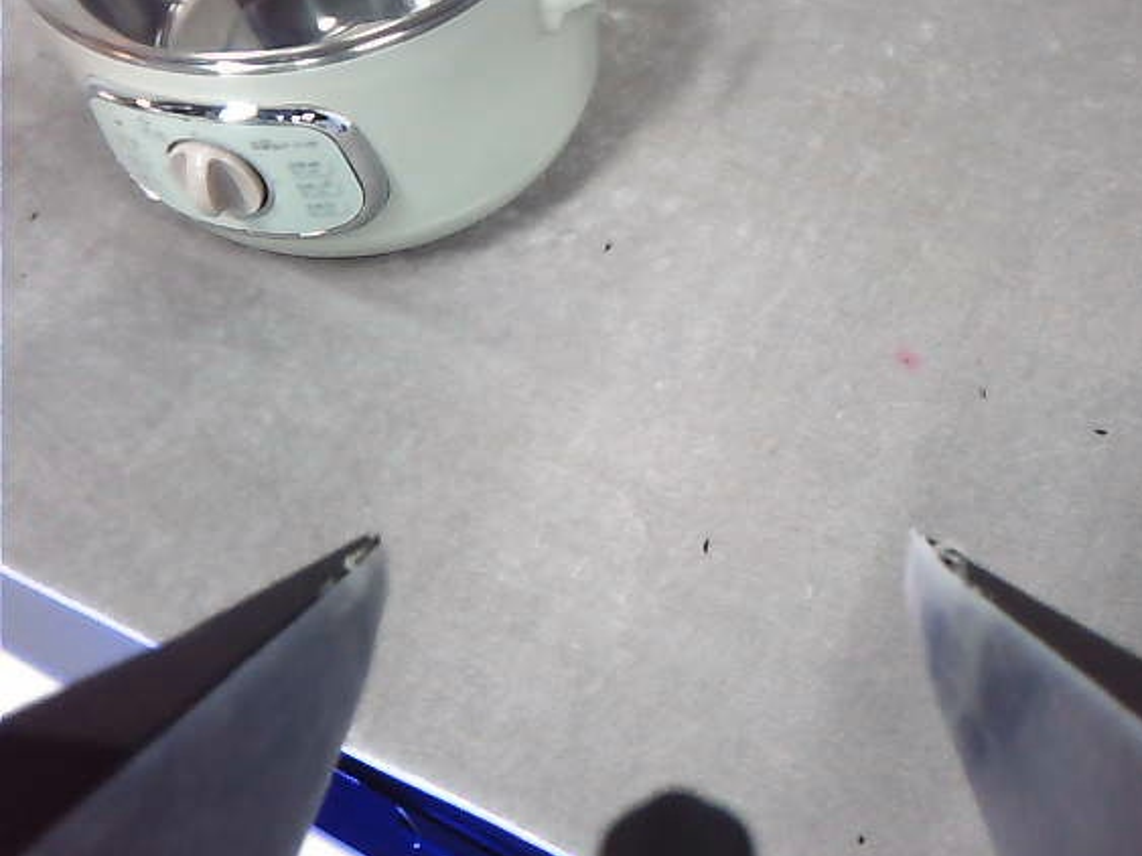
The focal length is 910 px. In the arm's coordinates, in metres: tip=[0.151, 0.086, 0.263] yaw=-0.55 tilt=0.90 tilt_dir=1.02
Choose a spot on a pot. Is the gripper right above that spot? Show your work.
Pot: pixel (388, 143)
Going straight down, the gripper lands at: (659, 805)
Gap right in the picture: about -0.113 m
Gap up in the picture: about 0.234 m
Picture right, in the arm's axes = (cos(yaw), sin(yaw)) = (cos(-0.55), sin(-0.55)) = (0.853, -0.523)
Picture up, in the arm's axes = (-sin(yaw), cos(yaw)) = (0.523, 0.853)
Move = gap right * picture right + gap up * picture up = -0.113 * (0.853, -0.523) + 0.234 * (0.523, 0.853) = (0.026, 0.259) m
New position = tip + move = (0.151, 0.086) + (0.026, 0.259) = (0.177, 0.345) m
Length of the move = sqrt(0.026^2 + 0.259^2) = 0.260 m
Lined up (within 0.02 m)? 0.260 >= 0.02, so no
